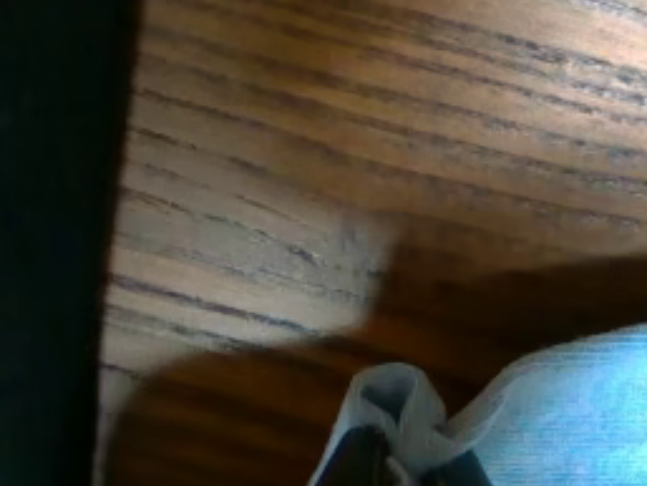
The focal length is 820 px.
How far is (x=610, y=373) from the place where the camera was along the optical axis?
104 mm

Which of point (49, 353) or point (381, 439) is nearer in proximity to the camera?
point (381, 439)

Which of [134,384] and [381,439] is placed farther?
[134,384]

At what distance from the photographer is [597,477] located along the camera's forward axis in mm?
106

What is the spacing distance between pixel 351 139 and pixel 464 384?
1.53 inches

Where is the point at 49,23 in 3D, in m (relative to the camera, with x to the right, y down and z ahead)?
(-0.031, -0.025, 0.094)

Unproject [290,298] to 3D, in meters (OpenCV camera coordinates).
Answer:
(-0.004, 0.007, 0.115)

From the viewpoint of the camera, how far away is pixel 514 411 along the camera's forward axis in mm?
107

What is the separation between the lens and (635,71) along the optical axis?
0.095m

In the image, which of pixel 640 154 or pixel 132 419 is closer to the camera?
pixel 640 154

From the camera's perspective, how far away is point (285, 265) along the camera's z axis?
0.113 metres

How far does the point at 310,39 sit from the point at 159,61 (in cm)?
1.9

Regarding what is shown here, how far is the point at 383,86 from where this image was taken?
100 mm

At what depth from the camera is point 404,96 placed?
10.0cm

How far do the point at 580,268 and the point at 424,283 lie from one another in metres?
0.021

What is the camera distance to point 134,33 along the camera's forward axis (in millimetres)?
102

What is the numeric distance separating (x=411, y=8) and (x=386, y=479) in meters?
0.053

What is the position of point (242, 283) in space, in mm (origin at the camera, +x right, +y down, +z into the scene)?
(-11, 5, 115)

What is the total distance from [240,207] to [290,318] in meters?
0.017

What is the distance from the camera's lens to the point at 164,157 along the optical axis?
108 millimetres
